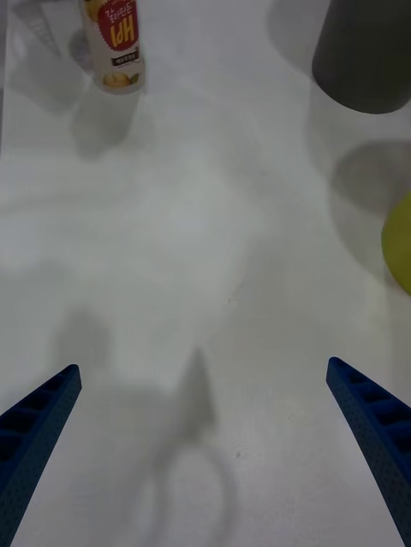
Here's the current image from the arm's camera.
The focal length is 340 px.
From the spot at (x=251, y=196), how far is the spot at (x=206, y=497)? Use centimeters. Around 30.7cm.
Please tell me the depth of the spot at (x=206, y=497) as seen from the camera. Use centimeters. Around 27.6cm.
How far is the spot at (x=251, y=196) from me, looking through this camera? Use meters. Around 0.395m.
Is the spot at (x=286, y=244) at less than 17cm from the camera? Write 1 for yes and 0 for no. 0
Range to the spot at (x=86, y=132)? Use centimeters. Around 39.9cm.
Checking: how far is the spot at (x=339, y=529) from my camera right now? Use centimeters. Around 28.1cm.
